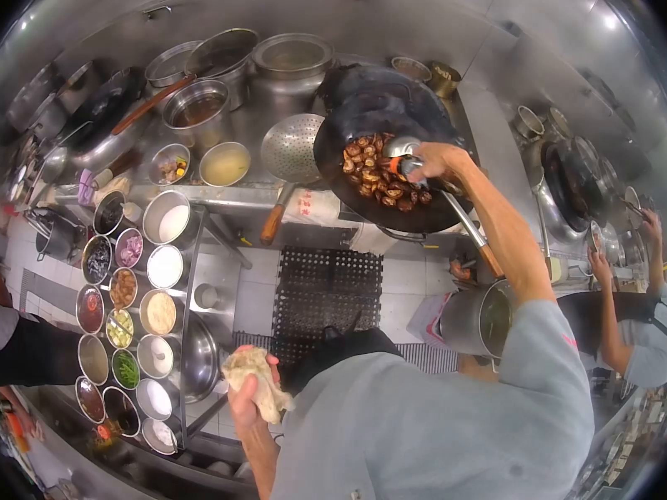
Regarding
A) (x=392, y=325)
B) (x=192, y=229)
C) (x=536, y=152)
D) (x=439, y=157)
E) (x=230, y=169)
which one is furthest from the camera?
(x=392, y=325)

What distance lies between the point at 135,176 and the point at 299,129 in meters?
0.671

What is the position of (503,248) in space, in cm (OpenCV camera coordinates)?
(25.3, -0.1, 32.1)

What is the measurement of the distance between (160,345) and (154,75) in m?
1.082

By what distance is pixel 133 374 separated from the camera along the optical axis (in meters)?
0.508

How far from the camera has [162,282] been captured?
0.547 metres

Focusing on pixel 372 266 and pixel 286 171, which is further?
pixel 372 266

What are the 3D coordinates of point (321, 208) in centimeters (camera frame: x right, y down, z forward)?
(-3.4, -11.8, 73.1)

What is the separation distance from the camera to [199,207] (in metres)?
0.698

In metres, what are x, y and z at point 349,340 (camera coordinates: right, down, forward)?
(0.090, 0.509, 1.381)

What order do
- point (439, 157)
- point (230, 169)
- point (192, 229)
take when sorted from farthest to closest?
point (230, 169) → point (192, 229) → point (439, 157)

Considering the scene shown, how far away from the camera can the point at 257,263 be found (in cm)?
142.3

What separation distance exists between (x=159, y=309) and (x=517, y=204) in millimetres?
1291

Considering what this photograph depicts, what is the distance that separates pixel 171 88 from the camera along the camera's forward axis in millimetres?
595

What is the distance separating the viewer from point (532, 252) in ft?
0.936

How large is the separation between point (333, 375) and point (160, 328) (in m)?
0.453

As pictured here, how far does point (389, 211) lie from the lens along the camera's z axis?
2.155ft

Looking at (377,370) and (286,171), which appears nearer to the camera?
(377,370)

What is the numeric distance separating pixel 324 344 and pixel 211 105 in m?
1.250

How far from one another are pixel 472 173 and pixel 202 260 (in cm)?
136.0

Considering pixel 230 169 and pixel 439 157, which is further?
pixel 230 169

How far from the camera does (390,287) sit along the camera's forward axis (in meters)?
1.479

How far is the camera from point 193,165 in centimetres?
78.5
